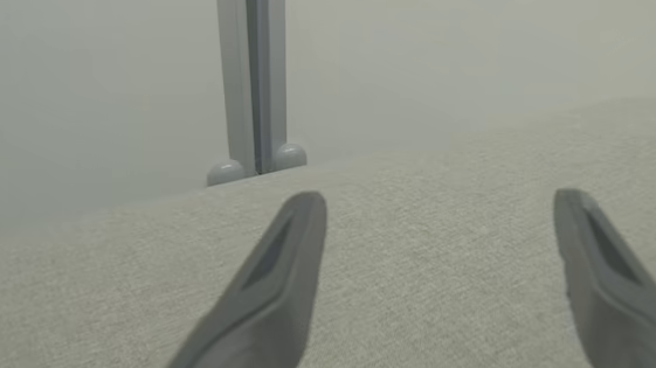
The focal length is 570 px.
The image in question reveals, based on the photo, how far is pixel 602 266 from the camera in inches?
3.06

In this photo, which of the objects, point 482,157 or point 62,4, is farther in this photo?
point 62,4

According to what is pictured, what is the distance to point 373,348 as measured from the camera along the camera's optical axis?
19.9 centimetres

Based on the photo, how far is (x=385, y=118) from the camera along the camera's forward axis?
2.395 feet

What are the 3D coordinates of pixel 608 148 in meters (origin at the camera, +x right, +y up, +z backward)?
(0.193, 0.024, -0.371)

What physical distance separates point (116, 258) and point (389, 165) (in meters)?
0.159

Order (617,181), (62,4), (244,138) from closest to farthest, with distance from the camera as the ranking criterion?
(617,181)
(62,4)
(244,138)

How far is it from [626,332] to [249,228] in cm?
22.6

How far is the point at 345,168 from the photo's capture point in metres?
0.354

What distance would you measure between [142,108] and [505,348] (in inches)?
18.31

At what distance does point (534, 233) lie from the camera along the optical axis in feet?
0.869

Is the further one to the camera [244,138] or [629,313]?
[244,138]

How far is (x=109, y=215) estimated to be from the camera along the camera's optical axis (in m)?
0.309

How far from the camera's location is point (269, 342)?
0.077 meters

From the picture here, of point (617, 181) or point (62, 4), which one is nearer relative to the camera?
point (617, 181)

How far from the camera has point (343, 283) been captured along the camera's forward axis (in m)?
0.234

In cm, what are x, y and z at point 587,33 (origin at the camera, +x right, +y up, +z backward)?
(39.7, 23.4, -82.7)

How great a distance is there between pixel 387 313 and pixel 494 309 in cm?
4.1

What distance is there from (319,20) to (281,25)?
43 millimetres

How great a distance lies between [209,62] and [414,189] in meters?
0.342

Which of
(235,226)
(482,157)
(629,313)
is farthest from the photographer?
(482,157)

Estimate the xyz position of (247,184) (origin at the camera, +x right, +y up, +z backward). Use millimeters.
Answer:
(-44, 0, -342)

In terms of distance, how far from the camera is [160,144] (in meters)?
0.601
